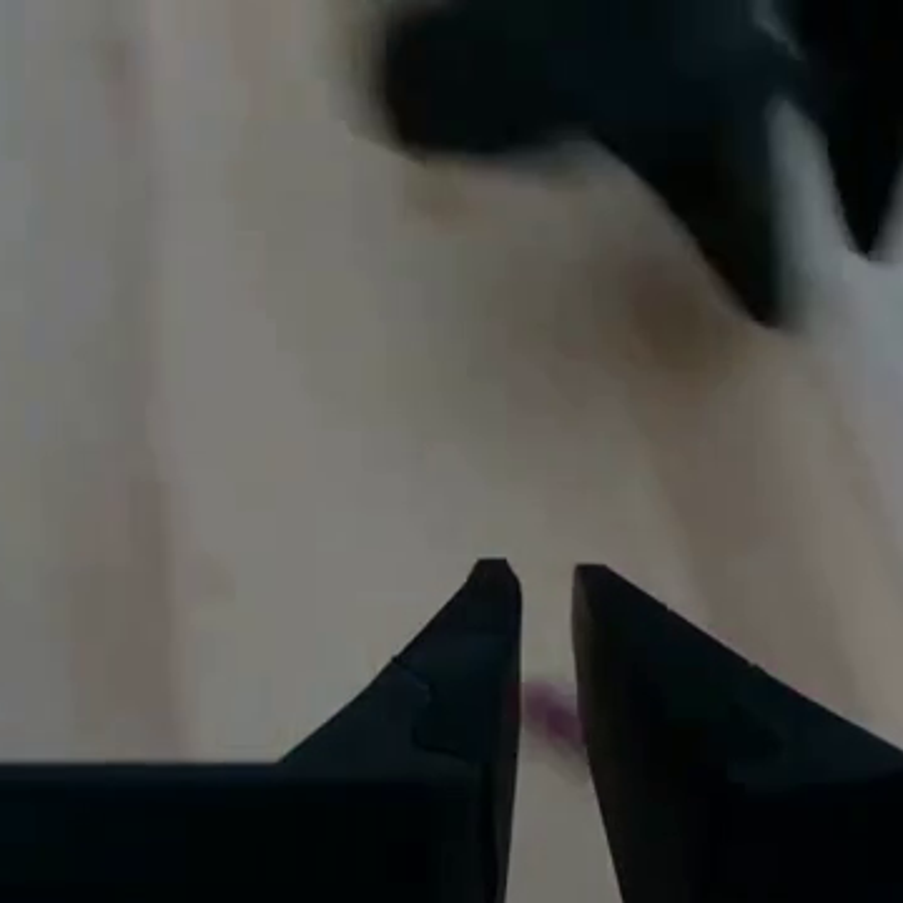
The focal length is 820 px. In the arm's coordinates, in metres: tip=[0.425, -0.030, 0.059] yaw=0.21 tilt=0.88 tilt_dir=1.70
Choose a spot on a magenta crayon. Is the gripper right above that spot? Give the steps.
Magenta crayon: pixel (548, 711)
Where the gripper would land: (496, 705)
Gap right in the image ≈ 0.010 m
Gap up in the image ≈ 0.000 m
Image right, in the arm's axes = (cos(yaw), sin(yaw)) = (cos(0.21), sin(0.21)) = (0.978, 0.208)
Image up, in the arm's axes = (-sin(yaw), cos(yaw)) = (-0.208, 0.978)
Move = gap right × image right + gap up × image up = 0.010 × (0.978, 0.208) + 0.000 × (-0.208, 0.978) = (0.010, 0.002) m
Target = tip + move = (0.425, -0.030) + (0.010, 0.002) = (0.435, -0.028) m
Distance to move = √(0.010² + 0.002²) = 0.010 m
Lined up (within 0.02 m)? 0.010 < 0.02, so yes
